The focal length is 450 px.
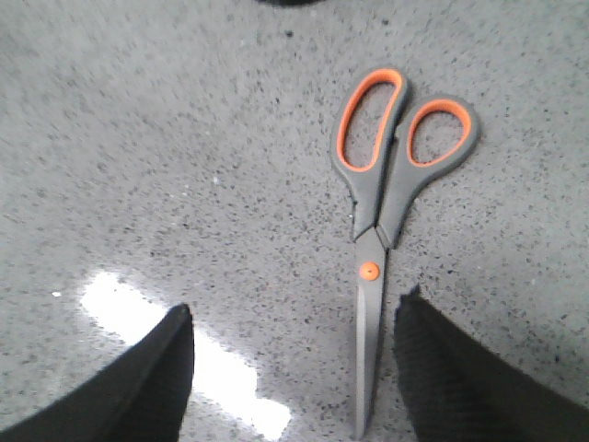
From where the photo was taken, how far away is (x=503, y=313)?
229 millimetres

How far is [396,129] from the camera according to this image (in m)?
0.254

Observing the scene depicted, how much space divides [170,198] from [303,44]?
12.8cm

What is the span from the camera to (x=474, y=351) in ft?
0.281

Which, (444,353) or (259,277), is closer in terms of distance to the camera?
(444,353)

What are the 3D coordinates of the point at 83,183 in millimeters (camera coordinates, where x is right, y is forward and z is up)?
(-130, 275, 17)

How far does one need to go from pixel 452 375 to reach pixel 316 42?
0.248 m

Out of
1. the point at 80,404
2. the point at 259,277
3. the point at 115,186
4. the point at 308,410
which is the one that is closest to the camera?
the point at 80,404

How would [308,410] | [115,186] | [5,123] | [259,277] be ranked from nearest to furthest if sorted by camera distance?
[308,410], [259,277], [115,186], [5,123]

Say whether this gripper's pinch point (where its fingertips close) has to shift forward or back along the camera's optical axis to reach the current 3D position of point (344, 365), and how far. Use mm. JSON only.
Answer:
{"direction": "forward", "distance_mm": 113}

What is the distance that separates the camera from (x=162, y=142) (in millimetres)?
278

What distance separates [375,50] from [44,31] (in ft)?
0.745

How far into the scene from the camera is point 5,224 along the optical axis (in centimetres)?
27.3

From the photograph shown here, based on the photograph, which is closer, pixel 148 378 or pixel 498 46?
pixel 148 378

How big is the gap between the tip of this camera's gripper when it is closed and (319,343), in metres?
0.123

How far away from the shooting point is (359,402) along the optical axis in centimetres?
22.1

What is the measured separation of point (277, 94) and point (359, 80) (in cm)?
5.1

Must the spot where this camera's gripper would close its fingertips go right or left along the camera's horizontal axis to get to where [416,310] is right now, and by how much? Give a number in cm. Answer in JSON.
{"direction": "right", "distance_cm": 2.6}

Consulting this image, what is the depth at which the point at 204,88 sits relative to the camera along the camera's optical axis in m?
0.286

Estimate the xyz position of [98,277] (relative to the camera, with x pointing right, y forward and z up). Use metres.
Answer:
(-0.113, 0.257, -0.037)

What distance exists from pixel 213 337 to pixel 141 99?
6.14 inches

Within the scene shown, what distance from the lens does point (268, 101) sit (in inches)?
10.97

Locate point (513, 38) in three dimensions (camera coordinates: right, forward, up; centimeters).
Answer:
(13.0, 27.4, 10.4)

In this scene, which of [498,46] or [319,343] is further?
[498,46]

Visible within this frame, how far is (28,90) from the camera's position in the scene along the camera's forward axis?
0.300 meters

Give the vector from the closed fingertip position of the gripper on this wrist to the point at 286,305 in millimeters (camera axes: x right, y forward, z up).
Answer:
(-7, 125, -18)
